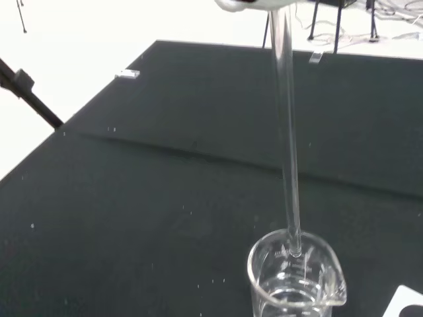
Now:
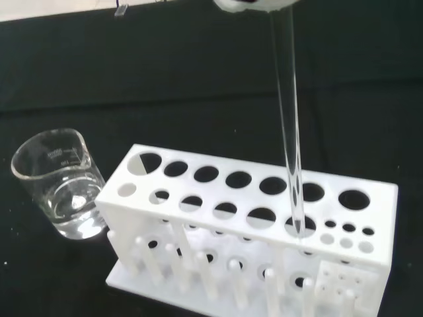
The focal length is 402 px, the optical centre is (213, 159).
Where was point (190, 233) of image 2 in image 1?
out of view
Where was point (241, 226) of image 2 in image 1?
out of view
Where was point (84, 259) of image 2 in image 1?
out of view
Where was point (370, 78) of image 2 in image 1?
out of view
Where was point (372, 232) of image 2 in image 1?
out of view
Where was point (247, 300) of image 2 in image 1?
out of view
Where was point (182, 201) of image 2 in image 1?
out of view
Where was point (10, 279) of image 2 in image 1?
out of view
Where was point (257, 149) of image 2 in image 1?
out of view
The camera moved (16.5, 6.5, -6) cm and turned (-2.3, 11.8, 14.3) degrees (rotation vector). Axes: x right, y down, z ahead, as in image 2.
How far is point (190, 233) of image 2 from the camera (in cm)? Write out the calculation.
Match in image 1: out of view, so can't triangulate
Depth by eye ≈ 40.3 cm
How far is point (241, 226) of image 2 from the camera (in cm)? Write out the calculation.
Match in image 1: out of view, so can't triangulate
Depth by eye ≈ 29.5 cm
